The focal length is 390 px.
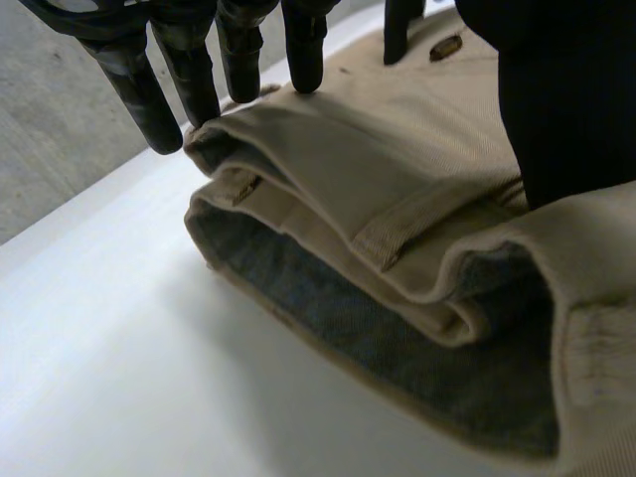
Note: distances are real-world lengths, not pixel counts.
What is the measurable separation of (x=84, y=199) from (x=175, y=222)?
0.901 feet

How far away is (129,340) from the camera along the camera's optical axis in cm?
20.1

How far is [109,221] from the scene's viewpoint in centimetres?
36.3

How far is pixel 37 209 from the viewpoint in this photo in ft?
1.68

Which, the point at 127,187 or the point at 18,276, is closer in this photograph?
the point at 18,276

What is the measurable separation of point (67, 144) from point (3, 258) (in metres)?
0.18

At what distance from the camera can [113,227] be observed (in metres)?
0.34

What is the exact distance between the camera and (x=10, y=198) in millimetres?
490

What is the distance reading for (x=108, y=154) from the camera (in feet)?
1.82

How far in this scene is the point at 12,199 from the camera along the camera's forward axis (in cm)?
49.2

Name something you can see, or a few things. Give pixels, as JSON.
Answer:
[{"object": "beige shorts", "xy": [398, 159]}, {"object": "white table", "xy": [149, 379]}, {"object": "small button", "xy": [444, 47]}]

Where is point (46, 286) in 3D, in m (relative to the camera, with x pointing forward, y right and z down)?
(0.299, -0.211, 0.035)

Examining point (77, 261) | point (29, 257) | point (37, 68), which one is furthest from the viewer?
point (37, 68)

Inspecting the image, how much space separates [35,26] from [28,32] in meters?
0.01

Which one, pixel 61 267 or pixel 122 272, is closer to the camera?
pixel 122 272

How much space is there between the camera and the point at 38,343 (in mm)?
233

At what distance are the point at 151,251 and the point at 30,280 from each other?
14.3 centimetres

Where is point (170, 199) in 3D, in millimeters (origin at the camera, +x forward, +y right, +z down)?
(337, -128, -37)
